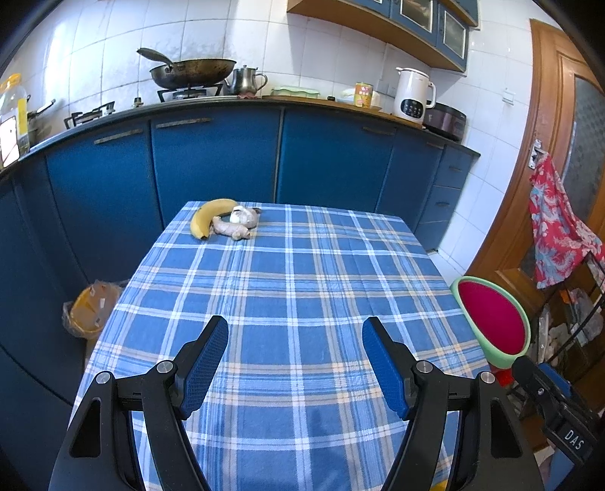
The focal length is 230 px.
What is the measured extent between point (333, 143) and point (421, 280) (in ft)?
1.80

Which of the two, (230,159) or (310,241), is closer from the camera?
(310,241)

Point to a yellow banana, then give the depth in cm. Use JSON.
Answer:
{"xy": [207, 218], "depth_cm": 42.3}

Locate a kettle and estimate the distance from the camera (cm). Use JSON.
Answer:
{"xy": [411, 96], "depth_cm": 80.7}

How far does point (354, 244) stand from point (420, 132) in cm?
75.5

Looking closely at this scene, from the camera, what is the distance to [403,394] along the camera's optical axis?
6.4 cm

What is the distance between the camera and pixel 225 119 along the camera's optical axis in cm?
53.9

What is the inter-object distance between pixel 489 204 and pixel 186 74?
164.0 centimetres

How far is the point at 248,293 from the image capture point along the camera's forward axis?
319 mm

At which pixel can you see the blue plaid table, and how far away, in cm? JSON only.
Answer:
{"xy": [295, 302], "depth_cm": 31.6}

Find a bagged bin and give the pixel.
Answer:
(88, 309)

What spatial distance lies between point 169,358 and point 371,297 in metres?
0.29

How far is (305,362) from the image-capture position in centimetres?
24.6

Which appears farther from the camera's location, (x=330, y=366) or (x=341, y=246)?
(x=341, y=246)

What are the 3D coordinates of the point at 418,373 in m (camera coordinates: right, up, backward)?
(0.044, -0.042, -0.069)

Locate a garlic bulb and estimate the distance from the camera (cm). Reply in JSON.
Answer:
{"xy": [244, 215], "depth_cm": 43.2}

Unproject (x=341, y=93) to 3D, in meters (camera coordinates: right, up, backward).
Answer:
(0.246, 0.923, -1.054)

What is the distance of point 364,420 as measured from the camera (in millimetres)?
192

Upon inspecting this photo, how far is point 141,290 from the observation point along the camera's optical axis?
0.29m

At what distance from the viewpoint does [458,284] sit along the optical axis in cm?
42.2

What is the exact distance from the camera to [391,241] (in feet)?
1.56

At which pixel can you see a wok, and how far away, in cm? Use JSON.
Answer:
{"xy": [193, 70], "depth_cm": 50.2}

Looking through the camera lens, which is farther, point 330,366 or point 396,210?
point 396,210
